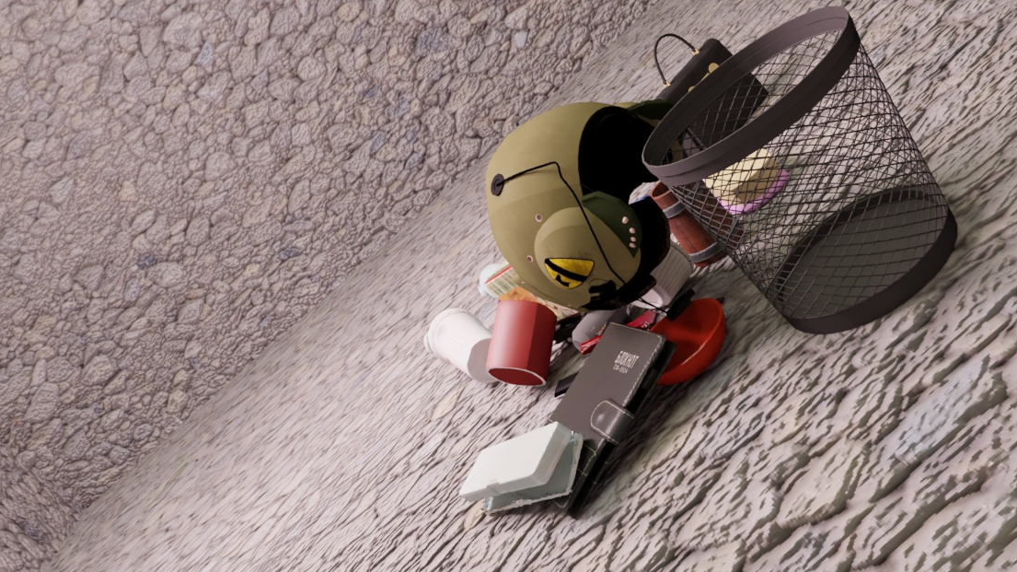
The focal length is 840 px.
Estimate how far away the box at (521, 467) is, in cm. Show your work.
Edges: (460, 487), (581, 454)
Real size across the line of sight ≈ 13.6 cm
Size in pixels = sqrt((581 - 460)^2 + (487 - 454)^2) = 125 px
Distance from the camera = focal length * real size / size in pixels = 840 * 13.6 / 125 = 91.4 cm
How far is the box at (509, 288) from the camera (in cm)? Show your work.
Edges: (483, 268), (559, 320)
Real size across the line of sight ≈ 13.0 cm
Size in pixels = sqrt((559 - 483)^2 + (320 - 268)^2) = 92 px
Distance from the camera = focal length * real size / size in pixels = 840 * 13.0 / 92 = 118.7 cm
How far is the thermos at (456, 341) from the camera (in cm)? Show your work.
Edges: (425, 335), (497, 380)
Real size across the line of sight ≈ 13.7 cm
Size in pixels = sqrt((497 - 425)^2 + (380 - 335)^2) = 85 px
Distance from the camera = focal length * real size / size in pixels = 840 * 13.7 / 85 = 135.4 cm
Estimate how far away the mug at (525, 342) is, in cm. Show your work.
Edges: (528, 300), (513, 384)
Real size across the line of sight ≈ 11.8 cm
Size in pixels = sqrt((528 - 513)^2 + (384 - 300)^2) = 85 px
Distance from the camera = focal length * real size / size in pixels = 840 * 11.8 / 85 = 116.6 cm
